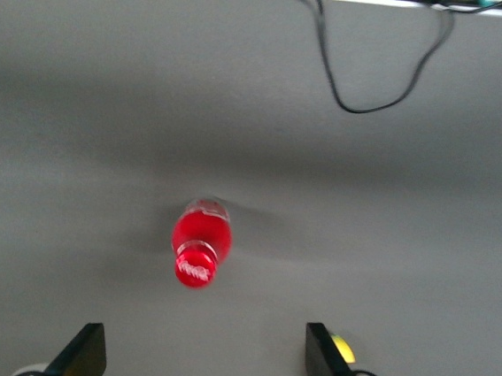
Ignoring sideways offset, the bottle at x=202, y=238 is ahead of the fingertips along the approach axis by 0.10 m.
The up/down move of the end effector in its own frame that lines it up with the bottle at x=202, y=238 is 0.02 m up.
